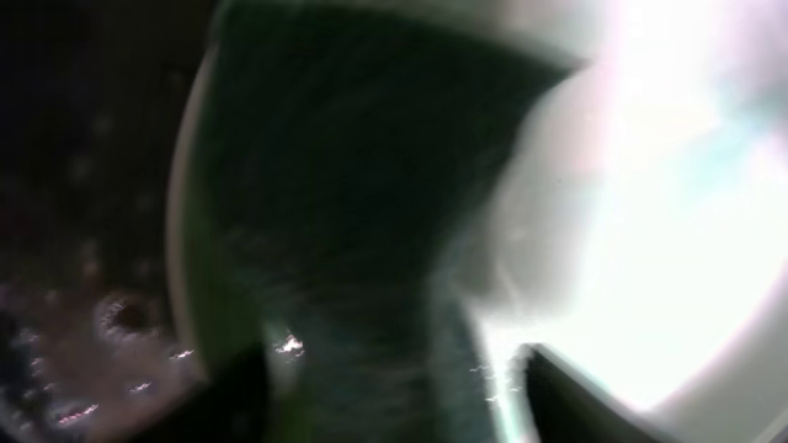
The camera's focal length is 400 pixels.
Q: how far are the fingertips from the dark teal sponge at (357, 220)? Use cm.
Answer: 3.5 centimetres
Determine if the end effector, advanced 9 centimetres along its pointing direction, would still be short of the plate at (665, 183).
Answer: no
How far should the hand move laterally to line up with the plate at (665, 183)? Use cm.
Answer: 7.9 centimetres right
on the wrist cam picture how far up or down is the plate at (665, 183) from where the fingers aim
Use cm.
Answer: 3.2 centimetres up
